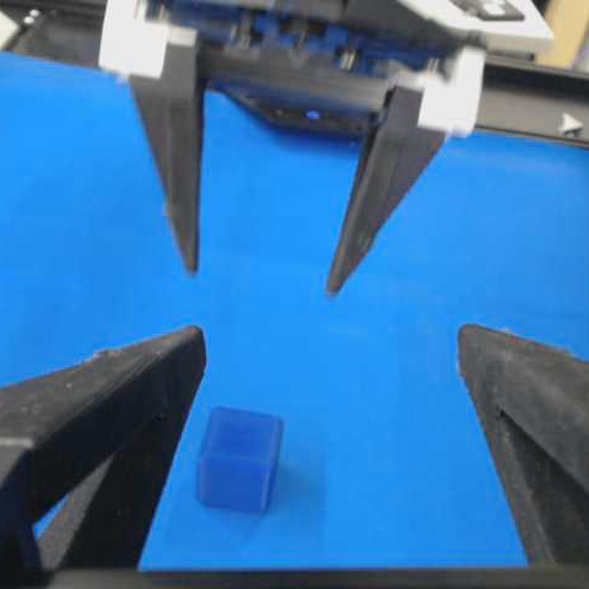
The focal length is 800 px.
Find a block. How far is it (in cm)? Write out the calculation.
Position in the image: (241, 459)
Opposite edges: (200, 454), (276, 467)
Size in pixels = sqrt((276 - 200)^2 + (467 - 454)^2) = 77 px
Actual size: about 3.8 cm
Depth = focal length * actual size / size in pixels = 800 * 3.8 / 77 = 39.5 cm
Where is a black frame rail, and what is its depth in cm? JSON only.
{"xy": [571, 103], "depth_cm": 82.9}
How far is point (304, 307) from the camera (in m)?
0.556
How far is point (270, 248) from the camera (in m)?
0.595
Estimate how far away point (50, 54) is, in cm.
75.7
